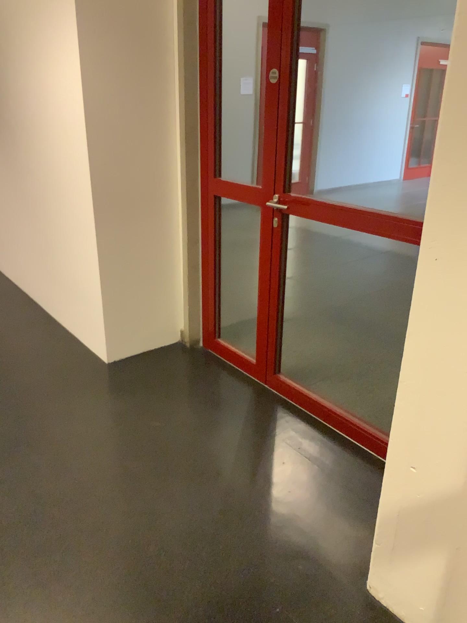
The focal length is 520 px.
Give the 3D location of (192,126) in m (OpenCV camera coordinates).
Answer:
(-0.22, -0.99, 2.88)

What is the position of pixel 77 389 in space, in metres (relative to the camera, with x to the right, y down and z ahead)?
(-0.86, 0.47, 2.89)

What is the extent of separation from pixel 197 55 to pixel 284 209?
0.96 m

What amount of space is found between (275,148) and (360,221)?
0.59 meters

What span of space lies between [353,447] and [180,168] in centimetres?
181

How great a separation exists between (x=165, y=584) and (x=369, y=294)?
3028 millimetres

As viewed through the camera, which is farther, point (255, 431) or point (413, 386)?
point (255, 431)

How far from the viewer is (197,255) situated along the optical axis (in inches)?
123

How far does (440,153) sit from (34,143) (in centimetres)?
274

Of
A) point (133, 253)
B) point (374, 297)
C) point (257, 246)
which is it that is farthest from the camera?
point (374, 297)

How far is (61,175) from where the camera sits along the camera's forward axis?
124 inches

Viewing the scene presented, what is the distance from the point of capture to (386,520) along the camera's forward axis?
1583 mm

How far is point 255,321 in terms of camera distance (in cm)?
292

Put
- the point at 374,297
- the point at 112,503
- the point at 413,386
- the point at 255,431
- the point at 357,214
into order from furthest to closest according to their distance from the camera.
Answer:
the point at 374,297 → the point at 255,431 → the point at 357,214 → the point at 112,503 → the point at 413,386

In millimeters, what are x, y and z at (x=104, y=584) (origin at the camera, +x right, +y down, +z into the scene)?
(-426, 930, 1733)

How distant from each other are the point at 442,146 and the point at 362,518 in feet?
4.75

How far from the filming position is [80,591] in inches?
67.3

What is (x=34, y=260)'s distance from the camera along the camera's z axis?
13.2 feet

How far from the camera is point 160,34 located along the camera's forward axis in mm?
2744

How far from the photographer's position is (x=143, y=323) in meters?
3.26

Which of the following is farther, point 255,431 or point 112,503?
point 255,431

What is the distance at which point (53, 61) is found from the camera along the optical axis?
2.85 metres

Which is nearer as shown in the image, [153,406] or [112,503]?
[112,503]
